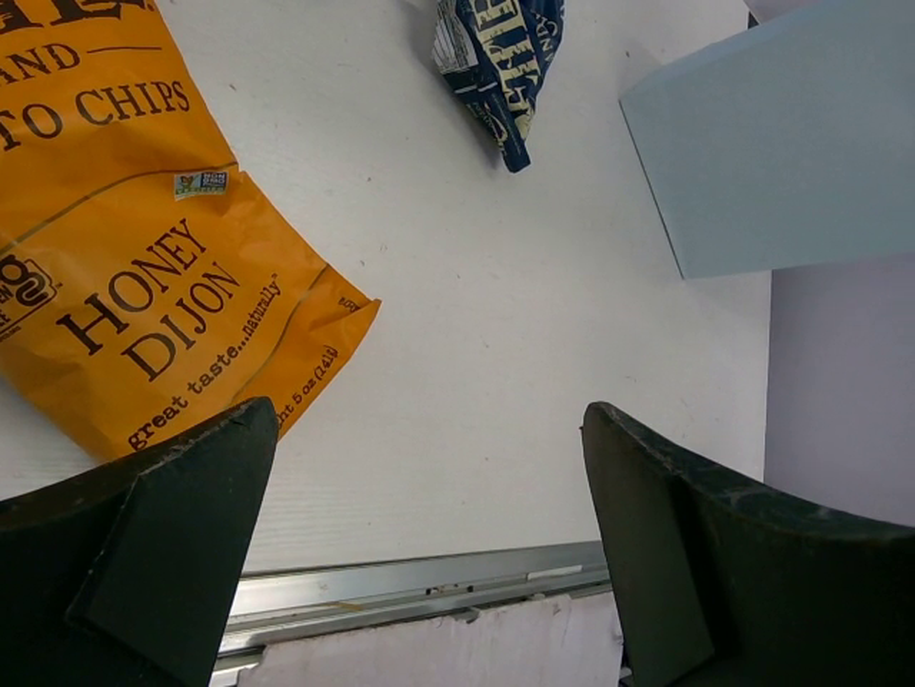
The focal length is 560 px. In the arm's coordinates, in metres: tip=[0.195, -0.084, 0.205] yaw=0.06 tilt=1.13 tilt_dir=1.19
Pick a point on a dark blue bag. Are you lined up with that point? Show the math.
Dark blue bag: at (496, 46)
Spot straight below the gripper: (191, 399)
Error right in the image: about 0.172 m
Error up in the image: about 0.239 m
Image right, in the arm's axes = (cos(yaw), sin(yaw)) = (cos(0.06), sin(0.06)) = (0.998, 0.060)
Image up, in the arm's axes = (-sin(yaw), cos(yaw)) = (-0.060, 0.998)
Move = error right * image right + error up * image up = 0.172 * (0.998, 0.060) + 0.239 * (-0.060, 0.998) = (0.157, 0.249) m
Goal = tip + move = (0.195, -0.084) + (0.157, 0.249) = (0.352, 0.165) m
Length of the move = sqrt(0.157^2 + 0.249^2) = 0.294 m
Lined up (within 0.02 m)? 0.294 >= 0.02, so no
